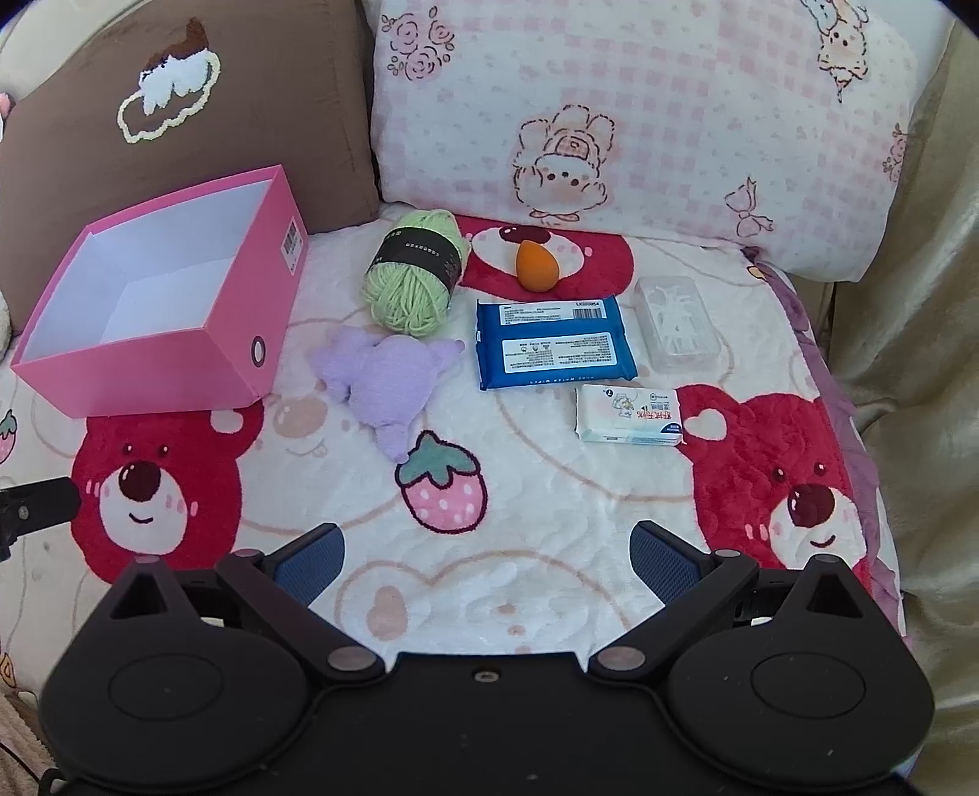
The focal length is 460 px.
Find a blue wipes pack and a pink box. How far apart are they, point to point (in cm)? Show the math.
Blue wipes pack: at (542, 341), depth ≈ 36.5 cm
Pink box: at (168, 305), depth ≈ 41.2 cm
Difference across the image ≈ 41.0 cm
Depth difference = 41.2 - 36.5 = 4.7 cm
Straight-line distance = √(difference across the image² + depth difference²) = √(41.0² + 4.7²) = 41.3 cm
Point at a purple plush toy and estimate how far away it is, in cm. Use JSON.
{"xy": [385, 377], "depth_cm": 33.0}
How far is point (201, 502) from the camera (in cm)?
31.4
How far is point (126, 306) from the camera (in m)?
0.42
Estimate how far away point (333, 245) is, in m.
0.44
